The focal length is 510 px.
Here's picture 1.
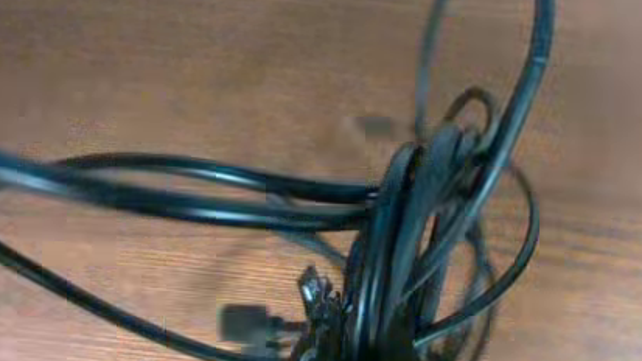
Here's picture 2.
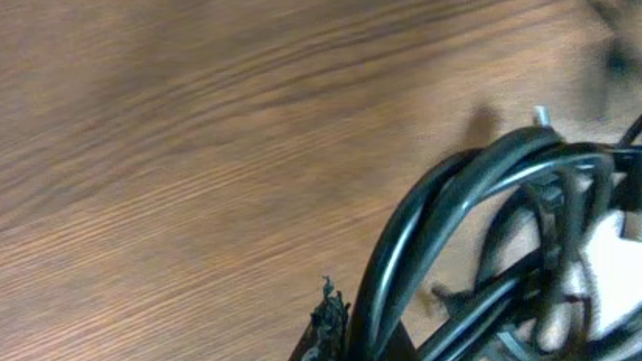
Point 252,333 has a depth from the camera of 0.27 meters.
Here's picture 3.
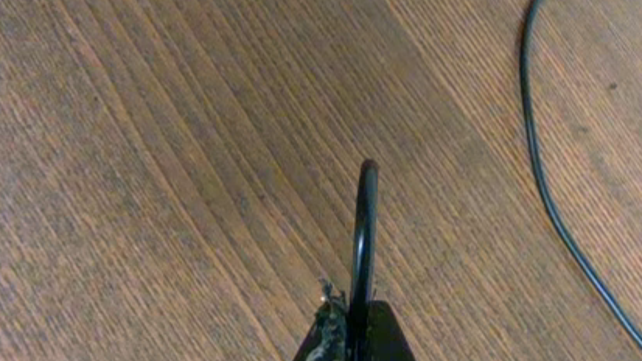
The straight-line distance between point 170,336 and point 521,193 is 0.13 meters.
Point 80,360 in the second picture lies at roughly 0.26 meters from the camera.
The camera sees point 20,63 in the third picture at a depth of 0.16 meters.
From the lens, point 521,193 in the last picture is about 0.19 meters away.
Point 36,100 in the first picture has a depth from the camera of 0.34 meters.
